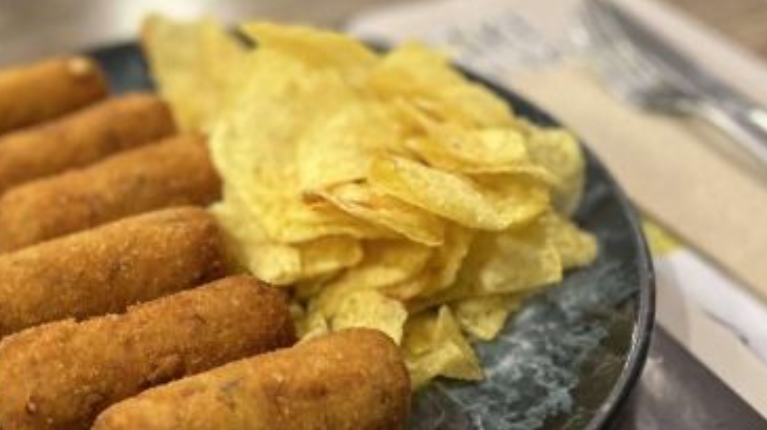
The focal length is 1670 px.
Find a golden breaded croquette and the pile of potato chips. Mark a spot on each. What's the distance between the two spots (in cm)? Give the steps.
Golden breaded croquette: pixel (247, 426), depth: about 43.0 cm
Pile of potato chips: pixel (374, 182), depth: about 49.1 cm
Difference across the image: about 7.6 cm
Depth difference = 49.1 - 43.0 = 6.1 cm
Straight-line distance = sqrt(difference across the image^2 + depth difference^2) = sqrt(7.6^2 + 6.1^2) = 9.7 cm
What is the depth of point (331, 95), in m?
0.532
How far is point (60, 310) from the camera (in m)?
0.484
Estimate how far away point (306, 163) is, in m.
0.508
